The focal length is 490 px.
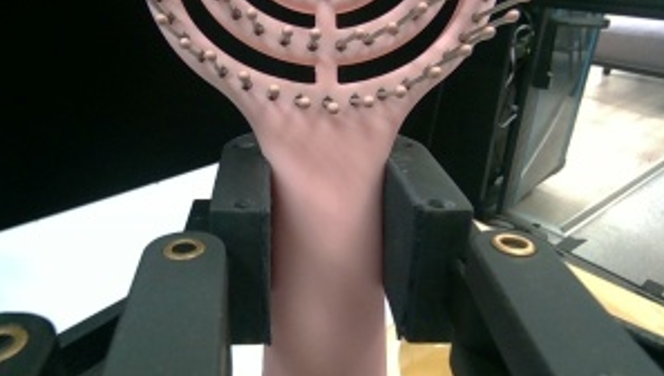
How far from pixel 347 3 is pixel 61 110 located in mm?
483

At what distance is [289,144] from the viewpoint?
8.8 cm

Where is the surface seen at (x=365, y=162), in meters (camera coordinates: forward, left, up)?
(0.091, -0.006, 0.005)

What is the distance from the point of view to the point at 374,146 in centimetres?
9.1

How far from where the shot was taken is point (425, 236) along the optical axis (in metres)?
0.080

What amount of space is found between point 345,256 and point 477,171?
5.139 feet

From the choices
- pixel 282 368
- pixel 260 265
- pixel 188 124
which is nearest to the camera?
pixel 260 265

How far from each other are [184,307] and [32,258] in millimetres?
404

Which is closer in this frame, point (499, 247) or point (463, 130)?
point (499, 247)

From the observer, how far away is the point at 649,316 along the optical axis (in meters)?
0.390

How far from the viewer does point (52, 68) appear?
1.502 ft

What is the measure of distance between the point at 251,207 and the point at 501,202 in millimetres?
1728

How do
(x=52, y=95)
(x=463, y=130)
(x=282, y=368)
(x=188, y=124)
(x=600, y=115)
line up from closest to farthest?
(x=282, y=368) → (x=52, y=95) → (x=188, y=124) → (x=463, y=130) → (x=600, y=115)

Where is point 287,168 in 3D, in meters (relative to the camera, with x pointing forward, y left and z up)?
(0.090, 0.008, 0.004)

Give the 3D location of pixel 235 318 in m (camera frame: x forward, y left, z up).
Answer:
(0.080, 0.016, -0.022)

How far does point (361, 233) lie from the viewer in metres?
0.093

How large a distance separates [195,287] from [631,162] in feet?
8.630

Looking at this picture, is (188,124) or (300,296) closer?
(300,296)

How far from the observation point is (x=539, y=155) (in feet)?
6.095

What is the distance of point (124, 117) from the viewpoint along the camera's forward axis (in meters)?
0.532

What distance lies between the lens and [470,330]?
7.7cm

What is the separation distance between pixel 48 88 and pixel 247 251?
19.03 inches

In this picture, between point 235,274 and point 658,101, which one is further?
point 658,101
